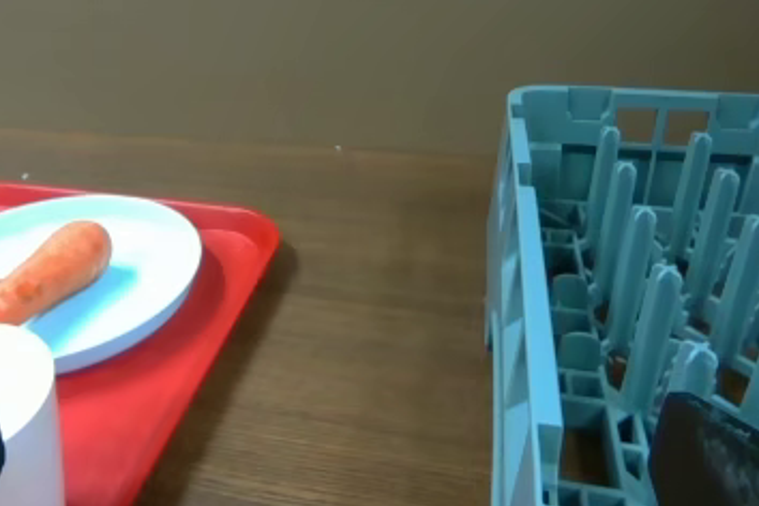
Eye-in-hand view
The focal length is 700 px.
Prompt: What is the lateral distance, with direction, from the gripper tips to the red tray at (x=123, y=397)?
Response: Left: 4.0 inches.

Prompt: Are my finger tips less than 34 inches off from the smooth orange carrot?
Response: Yes.

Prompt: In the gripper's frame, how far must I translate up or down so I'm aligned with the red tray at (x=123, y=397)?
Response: Down: 7.3 inches.

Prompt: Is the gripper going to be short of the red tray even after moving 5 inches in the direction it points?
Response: Yes.

